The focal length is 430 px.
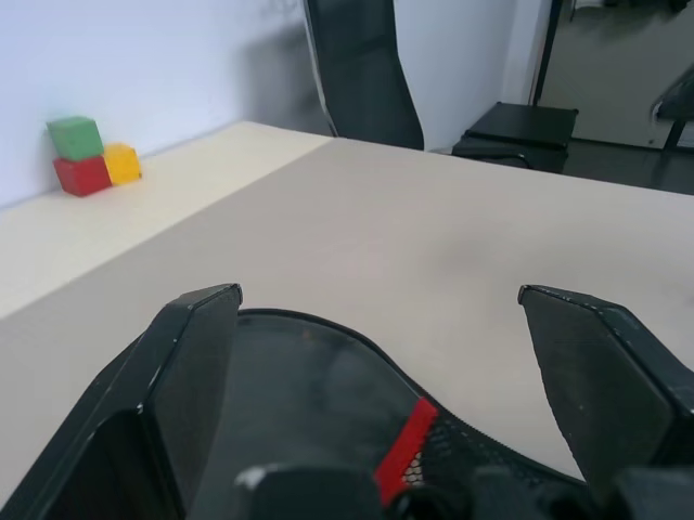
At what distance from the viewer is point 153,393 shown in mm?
59

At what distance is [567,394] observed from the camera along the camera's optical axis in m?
0.08

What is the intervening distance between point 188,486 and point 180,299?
3.3cm

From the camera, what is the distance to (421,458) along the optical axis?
0.685 ft

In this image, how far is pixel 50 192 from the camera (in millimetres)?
556

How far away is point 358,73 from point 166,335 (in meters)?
0.89

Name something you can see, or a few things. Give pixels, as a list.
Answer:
- black chair (363, 65)

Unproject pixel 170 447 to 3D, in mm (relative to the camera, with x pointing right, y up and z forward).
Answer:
(-26, -27, 62)

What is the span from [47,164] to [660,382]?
68.1cm

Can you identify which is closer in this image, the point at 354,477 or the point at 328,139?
the point at 354,477

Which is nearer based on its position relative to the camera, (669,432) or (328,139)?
(669,432)

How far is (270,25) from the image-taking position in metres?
0.87

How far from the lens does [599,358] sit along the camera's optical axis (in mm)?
74

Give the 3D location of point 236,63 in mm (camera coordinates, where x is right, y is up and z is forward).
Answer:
(-217, 389, 813)

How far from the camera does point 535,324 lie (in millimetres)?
98

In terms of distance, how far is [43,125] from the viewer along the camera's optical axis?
0.54 metres

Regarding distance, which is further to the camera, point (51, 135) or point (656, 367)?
point (51, 135)

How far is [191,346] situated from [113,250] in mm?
414
